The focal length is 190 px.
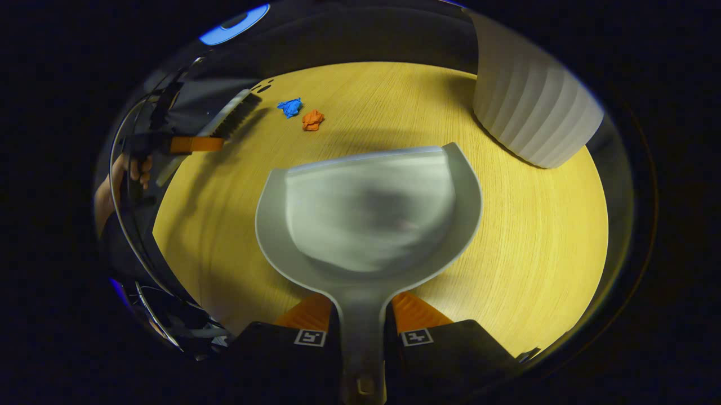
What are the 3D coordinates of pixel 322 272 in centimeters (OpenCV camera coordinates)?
(-3.5, 6.6, 14.8)

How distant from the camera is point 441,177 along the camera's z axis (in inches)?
6.46

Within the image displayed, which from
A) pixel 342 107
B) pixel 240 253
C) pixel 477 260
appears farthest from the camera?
pixel 342 107

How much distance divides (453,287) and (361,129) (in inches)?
9.40

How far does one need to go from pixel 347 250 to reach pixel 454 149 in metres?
0.150

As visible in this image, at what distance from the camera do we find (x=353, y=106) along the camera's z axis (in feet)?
0.823

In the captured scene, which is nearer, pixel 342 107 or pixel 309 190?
pixel 309 190

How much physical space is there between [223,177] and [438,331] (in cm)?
36.1

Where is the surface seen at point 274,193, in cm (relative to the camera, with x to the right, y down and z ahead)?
(-9.5, -1.7, 18.1)

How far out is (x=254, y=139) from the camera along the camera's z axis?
0.268m

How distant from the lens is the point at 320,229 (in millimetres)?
172

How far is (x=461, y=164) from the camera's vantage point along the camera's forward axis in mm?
143

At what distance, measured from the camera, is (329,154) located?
216mm

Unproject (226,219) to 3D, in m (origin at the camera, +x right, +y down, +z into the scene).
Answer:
(-0.199, 0.021, 0.210)

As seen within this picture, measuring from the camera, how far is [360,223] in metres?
0.169

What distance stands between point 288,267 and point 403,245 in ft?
0.327

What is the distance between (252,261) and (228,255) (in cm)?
5.2

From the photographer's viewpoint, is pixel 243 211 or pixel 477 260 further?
pixel 243 211

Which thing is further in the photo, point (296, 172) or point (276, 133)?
point (276, 133)

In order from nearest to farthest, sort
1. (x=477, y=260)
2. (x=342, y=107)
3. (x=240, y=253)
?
(x=477, y=260)
(x=240, y=253)
(x=342, y=107)

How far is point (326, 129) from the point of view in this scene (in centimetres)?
23.8

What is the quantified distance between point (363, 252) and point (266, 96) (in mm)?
507

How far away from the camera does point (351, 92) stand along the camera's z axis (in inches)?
10.64
